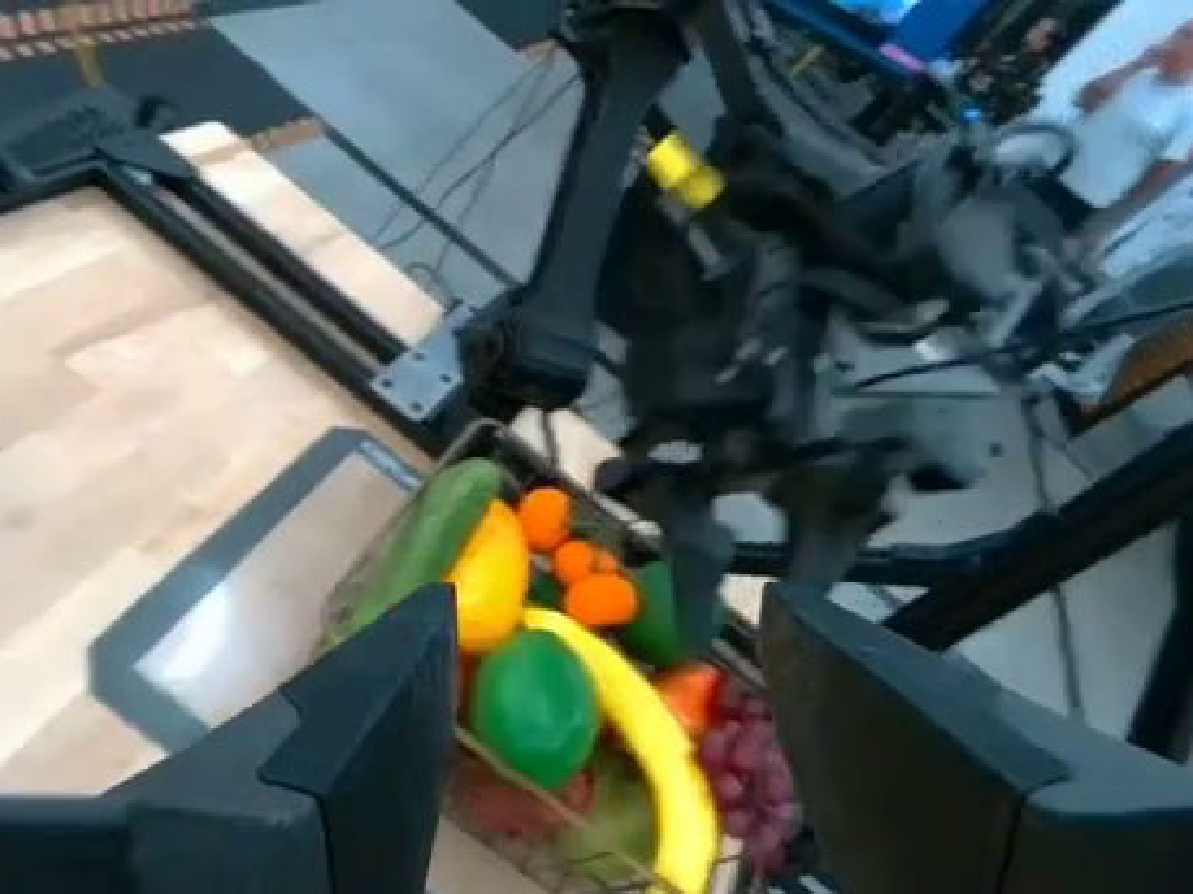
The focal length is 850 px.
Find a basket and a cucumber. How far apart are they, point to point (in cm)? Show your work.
Basket: at (601, 892), depth ~ 53.5 cm
Cucumber: at (437, 523), depth ~ 48.4 cm
Offset across the image ~ 25.8 cm
Depth offset = 53.5 - 48.4 = 5.1 cm
Straight-line distance = sqrt(offset across the image**2 + depth offset**2) = sqrt(25.8**2 + 5.1**2) = 26.3 cm
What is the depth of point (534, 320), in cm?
61.1
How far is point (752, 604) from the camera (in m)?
0.766
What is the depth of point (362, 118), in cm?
262.1
